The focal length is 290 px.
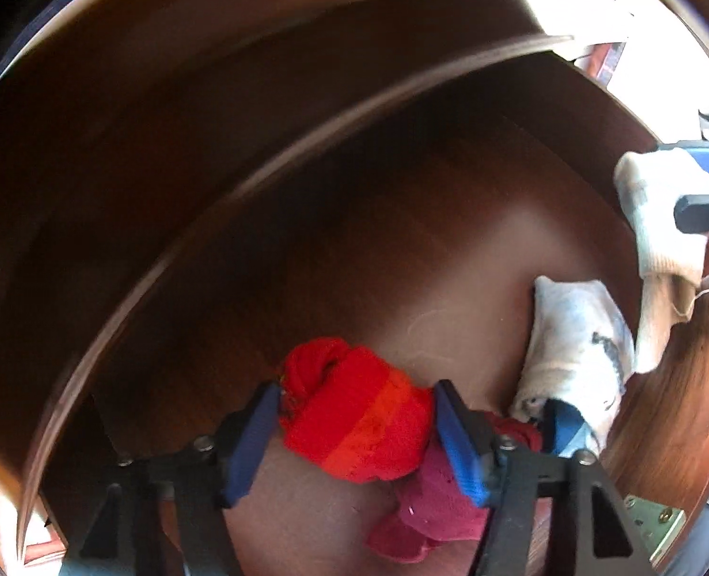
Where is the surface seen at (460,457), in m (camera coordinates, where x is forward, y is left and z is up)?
(0.073, -0.033, -0.051)

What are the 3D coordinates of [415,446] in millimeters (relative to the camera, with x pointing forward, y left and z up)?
(97, -23, -60)

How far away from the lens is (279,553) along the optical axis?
149mm

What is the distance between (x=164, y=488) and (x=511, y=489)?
9.0 centimetres

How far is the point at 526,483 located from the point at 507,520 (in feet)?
0.043

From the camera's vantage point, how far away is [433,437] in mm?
100

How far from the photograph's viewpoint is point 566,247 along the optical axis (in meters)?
0.205

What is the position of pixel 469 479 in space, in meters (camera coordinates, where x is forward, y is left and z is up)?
(0.063, -0.032, -0.053)

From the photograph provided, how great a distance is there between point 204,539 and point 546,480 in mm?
83

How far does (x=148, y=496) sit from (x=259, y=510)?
16.0 cm

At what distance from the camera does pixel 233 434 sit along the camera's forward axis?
2.95 inches

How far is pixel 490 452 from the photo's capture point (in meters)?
0.063

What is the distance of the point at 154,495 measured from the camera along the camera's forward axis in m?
0.050

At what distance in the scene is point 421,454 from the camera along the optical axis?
0.324ft

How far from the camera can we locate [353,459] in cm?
9.5

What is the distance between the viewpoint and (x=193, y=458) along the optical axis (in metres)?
0.061
